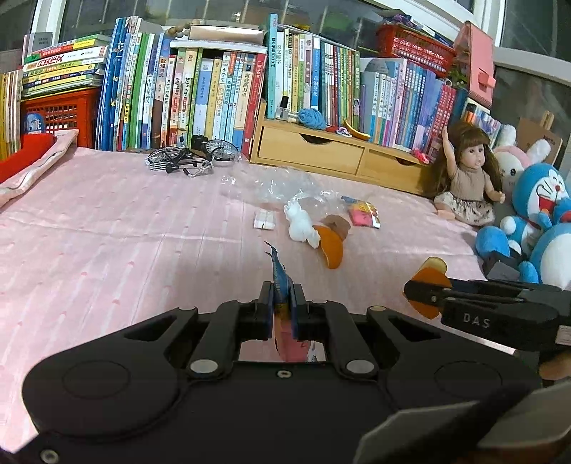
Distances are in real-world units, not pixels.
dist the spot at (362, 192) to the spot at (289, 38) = 15.0 in
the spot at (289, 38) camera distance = 19.3 in
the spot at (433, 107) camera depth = 22.5 in
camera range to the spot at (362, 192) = 21.1 in
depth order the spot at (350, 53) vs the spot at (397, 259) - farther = The spot at (350, 53)
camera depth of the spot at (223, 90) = 20.1 in
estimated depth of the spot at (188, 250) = 10.7 in
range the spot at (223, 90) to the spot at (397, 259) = 18.5 in
